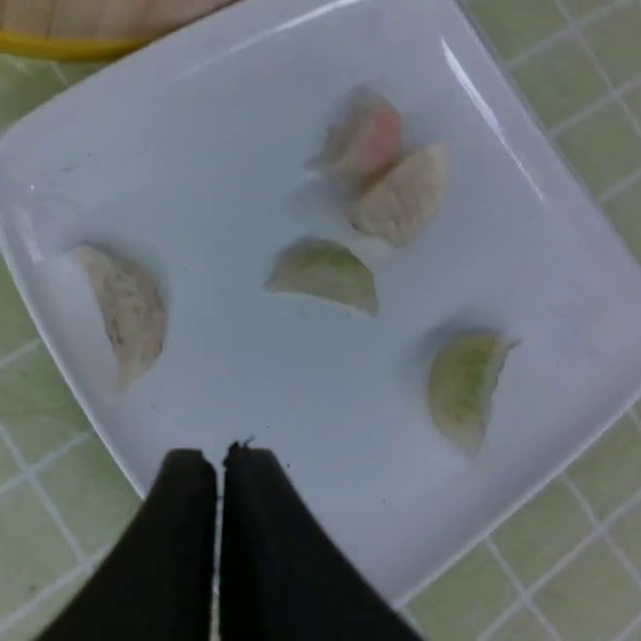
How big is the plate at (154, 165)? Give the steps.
Actual size: about 23.6 cm
Edge pixels: (155, 44), (491, 527)
Size in pixels = sqrt((491 - 155)^2 + (527 - 44)^2) = 588 px
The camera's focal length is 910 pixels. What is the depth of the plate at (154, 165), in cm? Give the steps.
Depth = focal length * actual size / size in pixels = 910 * 23.6 / 588 = 36.5 cm
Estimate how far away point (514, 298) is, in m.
0.40
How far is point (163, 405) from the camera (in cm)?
35.0
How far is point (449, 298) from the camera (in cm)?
39.3
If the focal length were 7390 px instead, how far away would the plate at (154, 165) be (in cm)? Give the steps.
Depth = focal length * actual size / size in pixels = 7390 * 23.6 / 588 = 296.6 cm
